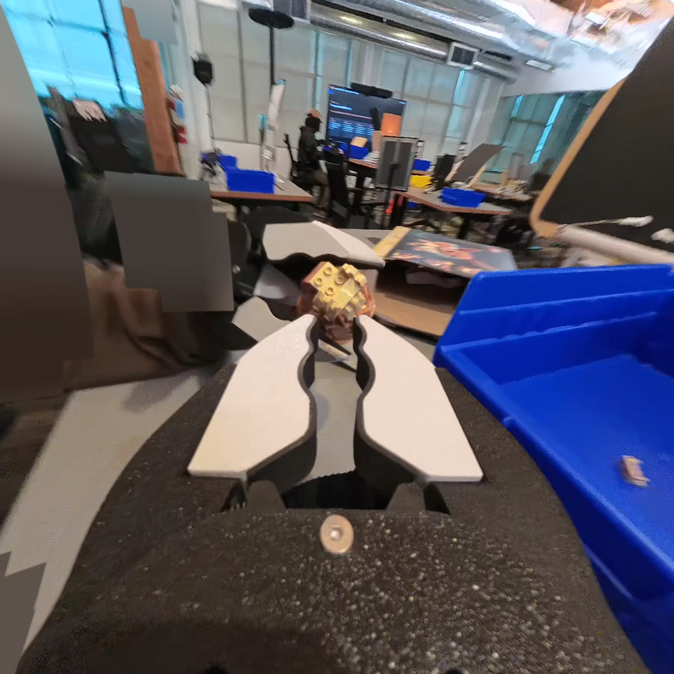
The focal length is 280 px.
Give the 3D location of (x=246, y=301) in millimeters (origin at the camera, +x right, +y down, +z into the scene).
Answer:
(-68, -27, 211)

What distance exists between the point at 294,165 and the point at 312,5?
337.9cm

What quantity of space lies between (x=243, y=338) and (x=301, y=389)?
125mm

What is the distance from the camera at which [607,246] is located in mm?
407

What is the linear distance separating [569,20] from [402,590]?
7.54 m

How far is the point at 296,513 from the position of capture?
0.05 m

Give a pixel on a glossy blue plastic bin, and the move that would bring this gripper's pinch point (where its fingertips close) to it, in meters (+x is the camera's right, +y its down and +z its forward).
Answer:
(568, 364), offset (0.230, 0.036, 0.136)

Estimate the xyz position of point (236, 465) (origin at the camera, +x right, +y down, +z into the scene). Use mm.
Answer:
(-23, 29, 64)

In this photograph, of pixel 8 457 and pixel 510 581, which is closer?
pixel 510 581

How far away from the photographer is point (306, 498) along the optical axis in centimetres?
22.0

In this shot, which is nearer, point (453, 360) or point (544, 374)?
point (453, 360)

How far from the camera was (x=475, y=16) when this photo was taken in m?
4.23

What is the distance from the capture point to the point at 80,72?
458.2 centimetres

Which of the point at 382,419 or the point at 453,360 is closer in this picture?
the point at 382,419

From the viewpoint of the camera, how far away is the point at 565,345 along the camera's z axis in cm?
25.6

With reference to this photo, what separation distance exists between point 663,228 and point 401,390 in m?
0.52

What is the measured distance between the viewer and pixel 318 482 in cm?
23.1

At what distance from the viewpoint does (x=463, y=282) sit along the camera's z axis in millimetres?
587
